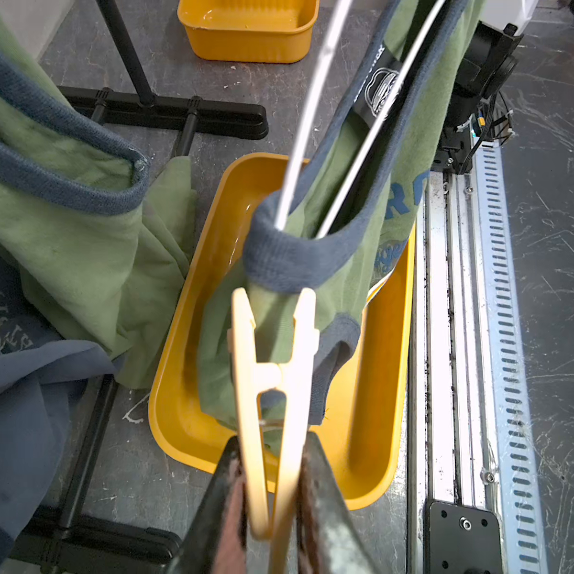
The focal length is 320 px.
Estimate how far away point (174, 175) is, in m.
0.460
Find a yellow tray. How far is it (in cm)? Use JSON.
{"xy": [360, 429], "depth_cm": 36.2}
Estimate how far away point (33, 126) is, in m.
0.146
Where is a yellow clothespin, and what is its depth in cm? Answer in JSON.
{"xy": [259, 377], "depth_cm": 7.9}
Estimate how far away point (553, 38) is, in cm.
58.9
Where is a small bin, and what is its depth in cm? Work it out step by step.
Location: (239, 30)
Endpoints: (186, 31), (312, 31)
Size in pixels = 312 - 186 = 126 px
Real size ≈ 21.7 cm
Distance = focal length · real size / size in pixels = 320 · 21.7 / 126 = 55.1 cm
